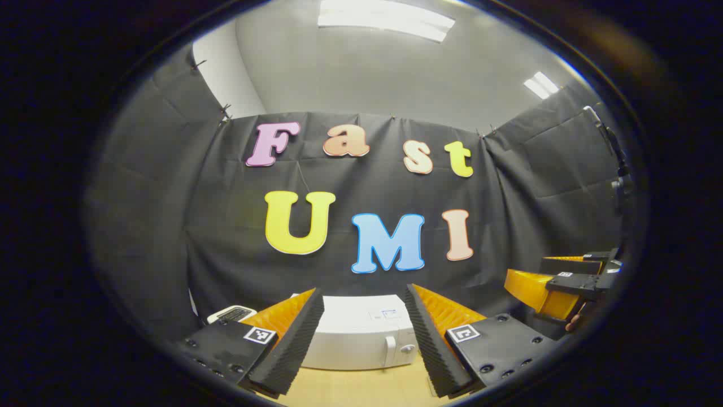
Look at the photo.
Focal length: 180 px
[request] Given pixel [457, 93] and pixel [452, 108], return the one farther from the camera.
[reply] pixel [452, 108]
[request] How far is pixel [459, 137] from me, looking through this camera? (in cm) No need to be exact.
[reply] 109 cm
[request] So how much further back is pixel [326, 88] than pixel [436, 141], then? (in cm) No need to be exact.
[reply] 70 cm
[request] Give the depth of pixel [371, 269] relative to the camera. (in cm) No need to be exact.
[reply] 78 cm
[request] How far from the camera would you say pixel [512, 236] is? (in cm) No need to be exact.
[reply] 79 cm
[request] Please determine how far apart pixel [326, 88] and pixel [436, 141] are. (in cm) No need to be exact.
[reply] 166 cm
